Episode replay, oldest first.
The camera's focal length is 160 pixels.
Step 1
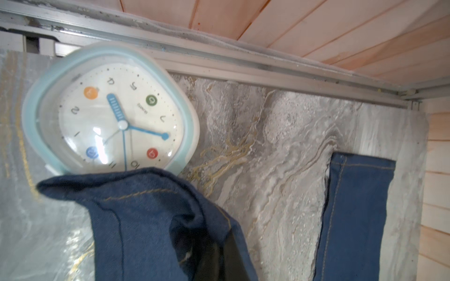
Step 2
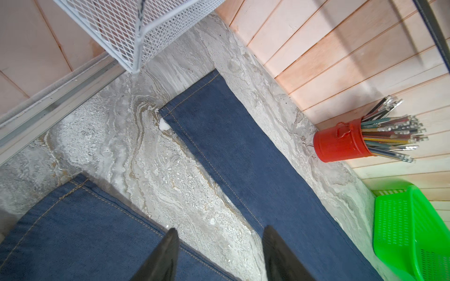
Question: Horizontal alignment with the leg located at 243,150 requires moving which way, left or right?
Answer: My answer: right.

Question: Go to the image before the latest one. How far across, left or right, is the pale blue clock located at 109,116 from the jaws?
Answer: I'd say 7.5 cm left.

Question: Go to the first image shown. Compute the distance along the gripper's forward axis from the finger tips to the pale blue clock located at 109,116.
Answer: Estimated 4.5 cm.

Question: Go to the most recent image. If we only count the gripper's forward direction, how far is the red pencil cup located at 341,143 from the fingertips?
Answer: Approximately 29.2 cm.

